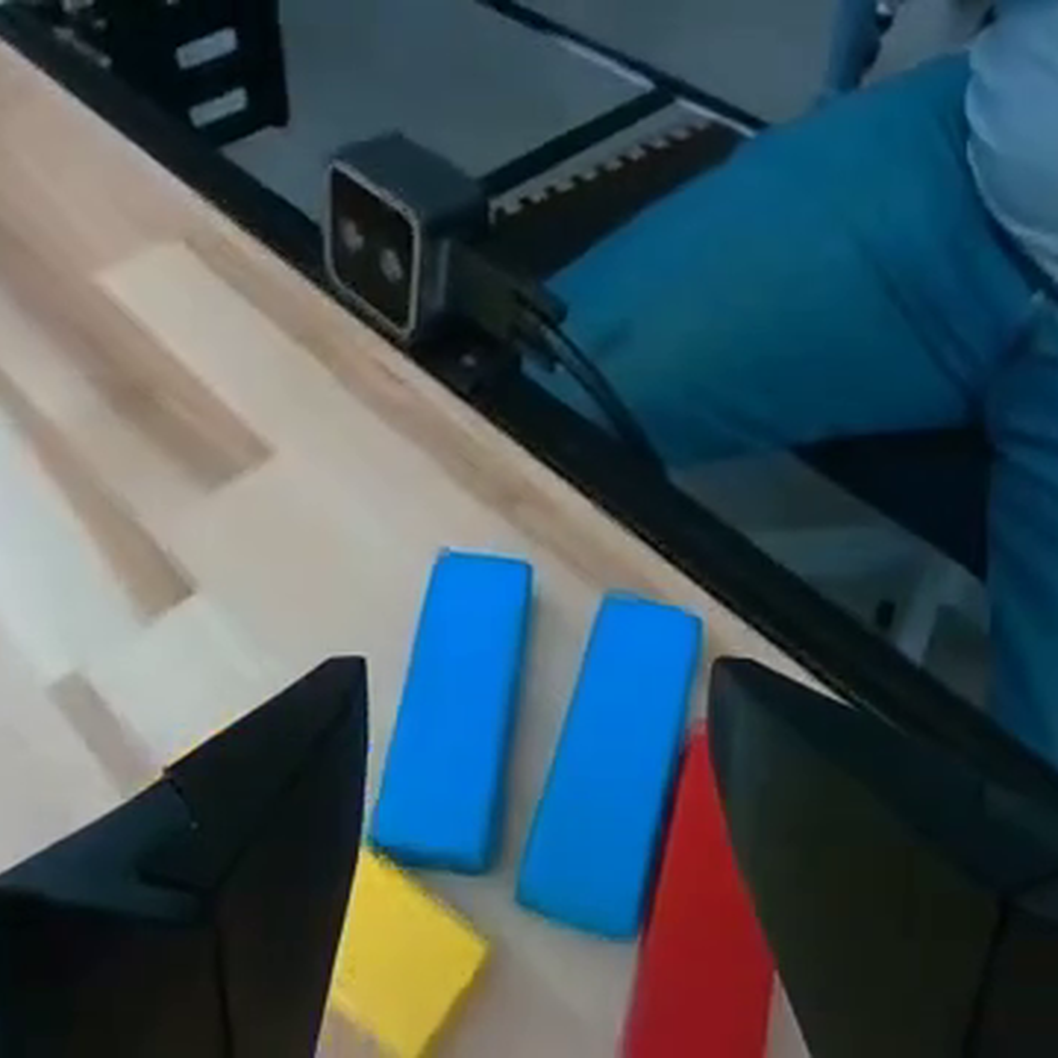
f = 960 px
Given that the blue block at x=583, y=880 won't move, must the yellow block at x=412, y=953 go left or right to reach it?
right
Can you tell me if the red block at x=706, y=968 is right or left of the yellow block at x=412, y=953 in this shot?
right
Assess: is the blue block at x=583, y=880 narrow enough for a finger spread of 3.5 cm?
Yes
